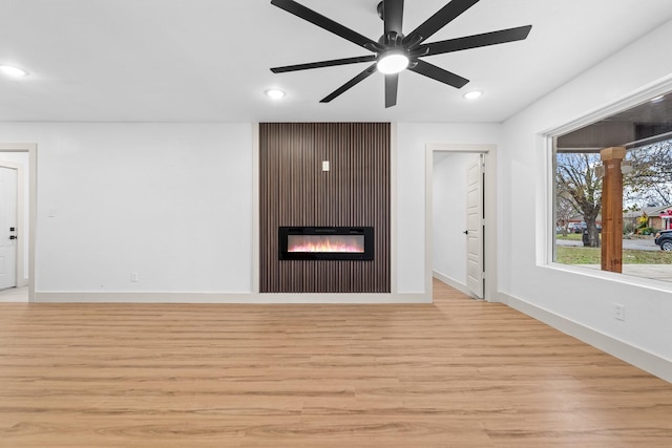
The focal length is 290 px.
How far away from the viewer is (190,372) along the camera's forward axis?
2068 millimetres

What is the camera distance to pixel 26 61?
2486 mm

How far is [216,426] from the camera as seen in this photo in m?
1.53

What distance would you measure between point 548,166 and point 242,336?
3.75 m

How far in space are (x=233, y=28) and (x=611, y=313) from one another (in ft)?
12.0

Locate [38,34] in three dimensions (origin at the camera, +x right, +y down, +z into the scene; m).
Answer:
(-2.17, -1.38, 2.13)

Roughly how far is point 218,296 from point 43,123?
3334 millimetres

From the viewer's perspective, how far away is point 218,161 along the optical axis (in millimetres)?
3980

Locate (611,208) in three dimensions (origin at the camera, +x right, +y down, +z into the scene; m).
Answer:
(2.44, -0.14, 2.60)

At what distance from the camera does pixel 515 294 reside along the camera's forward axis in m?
3.70

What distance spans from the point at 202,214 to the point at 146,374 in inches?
90.9

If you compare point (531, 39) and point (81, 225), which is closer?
point (531, 39)

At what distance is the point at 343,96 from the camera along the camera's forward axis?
10.3ft

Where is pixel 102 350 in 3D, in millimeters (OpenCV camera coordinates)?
(-1934, 1052, 2430)

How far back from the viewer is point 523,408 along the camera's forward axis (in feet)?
5.48

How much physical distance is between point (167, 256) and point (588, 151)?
4999mm

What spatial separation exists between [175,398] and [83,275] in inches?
129

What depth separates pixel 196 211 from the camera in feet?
13.0

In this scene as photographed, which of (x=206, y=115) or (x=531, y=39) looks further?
(x=206, y=115)

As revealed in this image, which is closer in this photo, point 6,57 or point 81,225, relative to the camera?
point 6,57

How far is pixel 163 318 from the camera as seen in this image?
10.8ft
